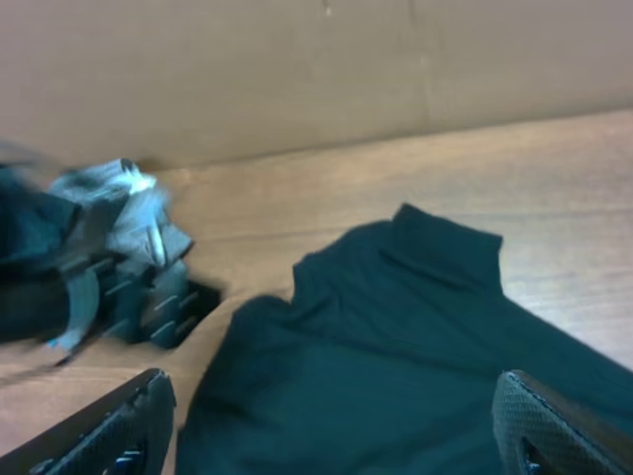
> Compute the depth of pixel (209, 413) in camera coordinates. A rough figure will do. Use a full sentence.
The camera sees pixel (209, 413) at a depth of 570 mm.
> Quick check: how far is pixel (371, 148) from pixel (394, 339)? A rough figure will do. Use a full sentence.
A straight line from pixel (371, 148) to pixel (394, 339) would be 324 mm long.
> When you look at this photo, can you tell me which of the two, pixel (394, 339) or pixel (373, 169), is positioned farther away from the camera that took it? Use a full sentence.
In terms of distance to the camera, between pixel (394, 339) and pixel (373, 169) the larger belongs to pixel (373, 169).
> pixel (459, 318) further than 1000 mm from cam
Nope.
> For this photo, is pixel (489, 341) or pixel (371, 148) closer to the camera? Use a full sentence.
Of pixel (489, 341) and pixel (371, 148), the lower depth value goes to pixel (489, 341).
